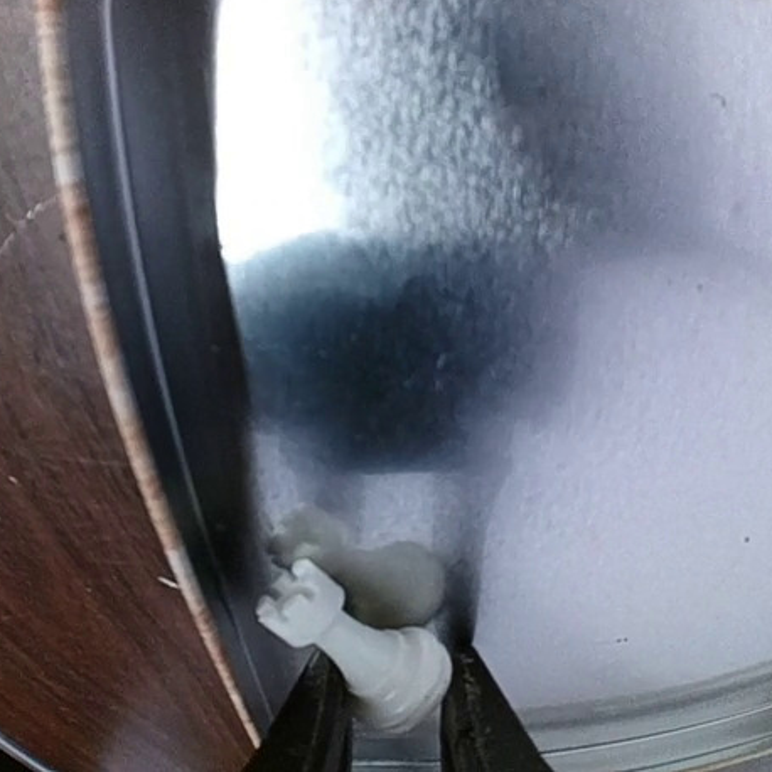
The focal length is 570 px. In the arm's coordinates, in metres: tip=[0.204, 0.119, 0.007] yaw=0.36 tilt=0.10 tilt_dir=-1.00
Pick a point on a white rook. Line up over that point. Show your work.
White rook: at (363, 646)
Spot straight below the gripper: (396, 669)
Error right in the image ≈ -0.005 m
Error up in the image ≈ 0.018 m
Image right, in the arm's axes = (cos(yaw), sin(yaw)) = (cos(0.36), sin(0.36)) = (0.936, 0.352)
Image up, in the arm's axes = (-sin(yaw), cos(yaw)) = (-0.352, 0.936)
Move = error right × image right + error up × image up = -0.005 × (0.936, 0.352) + 0.018 × (-0.352, 0.936) = (-0.011, 0.015) m
New position = tip + move = (0.204, 0.119) + (-0.011, 0.015) = (0.193, 0.134) m
Distance to move = √((-0.011)² + 0.015²) = 0.019 m
Lined up already (within 0.02 m)? 0.019 < 0.02, so yes
